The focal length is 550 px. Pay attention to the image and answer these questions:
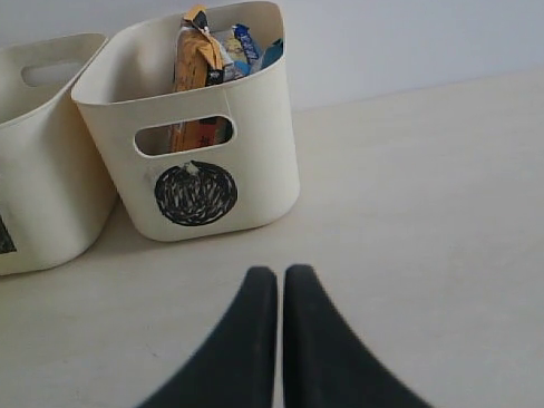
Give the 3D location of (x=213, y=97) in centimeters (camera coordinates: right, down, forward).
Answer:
(-4.4, -8.0, 40.8)

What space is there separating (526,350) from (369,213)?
0.178 metres

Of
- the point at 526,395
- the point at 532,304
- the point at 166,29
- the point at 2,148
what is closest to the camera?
the point at 526,395

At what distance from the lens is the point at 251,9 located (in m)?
0.590

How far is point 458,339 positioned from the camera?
0.357 meters

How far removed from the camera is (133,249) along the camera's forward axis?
0.507 meters

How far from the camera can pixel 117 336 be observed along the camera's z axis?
41.9 cm

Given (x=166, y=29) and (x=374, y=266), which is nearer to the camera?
(x=374, y=266)

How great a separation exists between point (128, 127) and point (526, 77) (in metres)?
0.490

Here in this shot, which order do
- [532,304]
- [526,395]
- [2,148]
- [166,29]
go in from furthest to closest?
[166,29] > [2,148] > [532,304] > [526,395]

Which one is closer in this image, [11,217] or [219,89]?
[219,89]

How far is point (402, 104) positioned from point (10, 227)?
17.42 inches

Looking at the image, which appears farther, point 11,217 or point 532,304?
point 11,217

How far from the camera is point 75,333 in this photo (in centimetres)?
43.0

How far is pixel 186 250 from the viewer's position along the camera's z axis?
0.490 meters

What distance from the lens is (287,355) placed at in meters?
0.103

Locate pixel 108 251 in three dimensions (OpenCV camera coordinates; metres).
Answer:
(-0.149, 0.043, 0.513)

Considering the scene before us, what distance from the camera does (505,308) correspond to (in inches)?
14.57

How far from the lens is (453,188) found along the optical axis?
1.615 feet

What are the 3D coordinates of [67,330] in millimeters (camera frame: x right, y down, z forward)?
(-155, 95, 435)

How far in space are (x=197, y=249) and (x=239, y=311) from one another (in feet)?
1.306

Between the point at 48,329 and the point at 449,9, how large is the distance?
0.525 meters

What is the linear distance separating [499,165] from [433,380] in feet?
0.823
